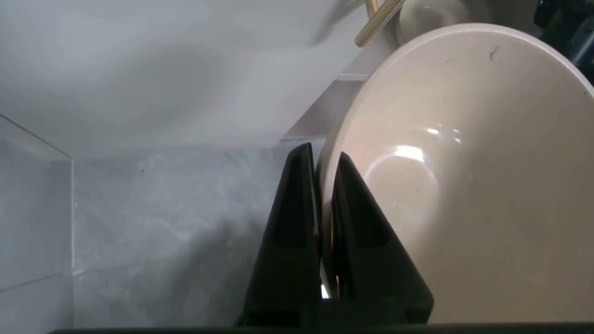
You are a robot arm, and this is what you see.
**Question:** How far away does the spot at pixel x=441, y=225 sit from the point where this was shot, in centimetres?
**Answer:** About 16.5 cm from the camera.

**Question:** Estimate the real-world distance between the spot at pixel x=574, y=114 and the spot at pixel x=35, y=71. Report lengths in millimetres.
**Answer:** Straight line: 352 mm.

